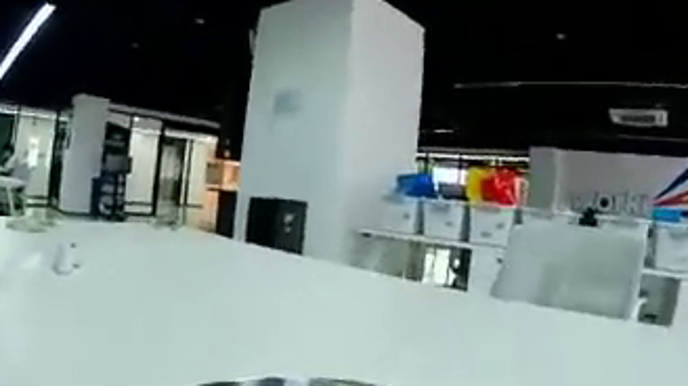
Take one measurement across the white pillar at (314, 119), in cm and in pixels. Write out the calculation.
Actual size: about 137.0 cm
Opposite edges: (248, 112), (415, 131)
Size in the image = sqrt((415 - 248)^2 + (131 - 112)^2) = 168 px
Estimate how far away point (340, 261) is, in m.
2.924
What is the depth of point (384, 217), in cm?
283.4
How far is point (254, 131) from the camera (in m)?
3.536
